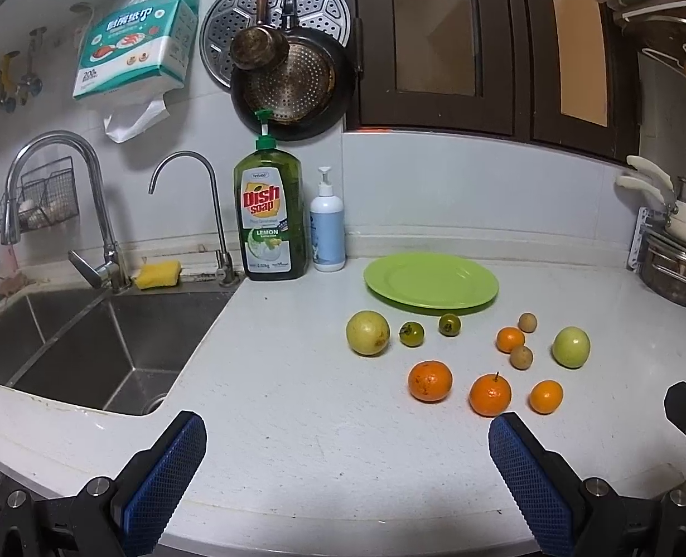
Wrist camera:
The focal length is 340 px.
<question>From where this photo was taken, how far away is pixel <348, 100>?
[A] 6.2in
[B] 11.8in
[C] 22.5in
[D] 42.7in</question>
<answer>C</answer>
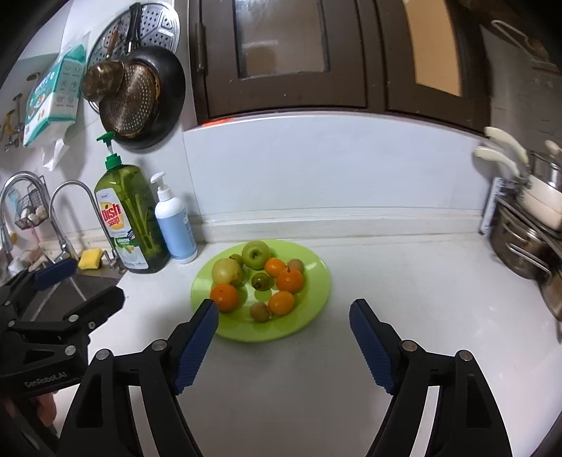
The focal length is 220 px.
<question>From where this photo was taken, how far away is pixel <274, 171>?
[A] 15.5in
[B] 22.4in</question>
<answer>A</answer>
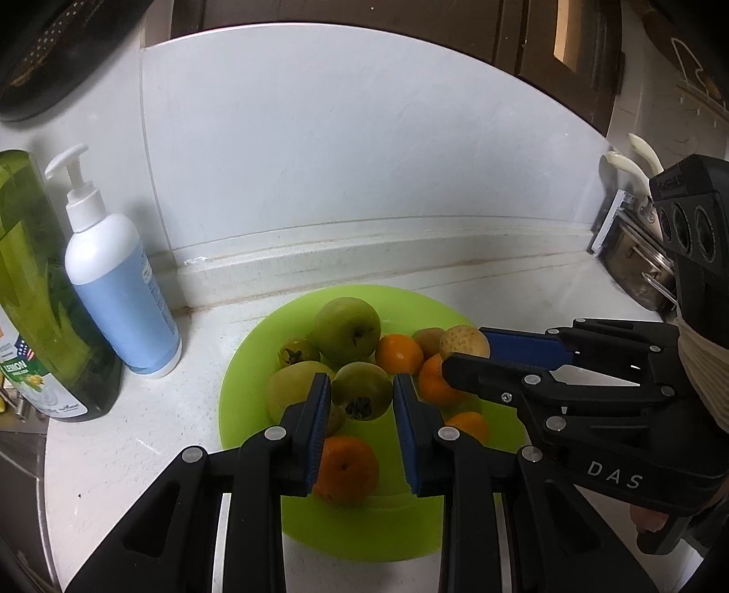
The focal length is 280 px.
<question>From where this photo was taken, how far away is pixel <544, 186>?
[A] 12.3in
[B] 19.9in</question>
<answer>A</answer>
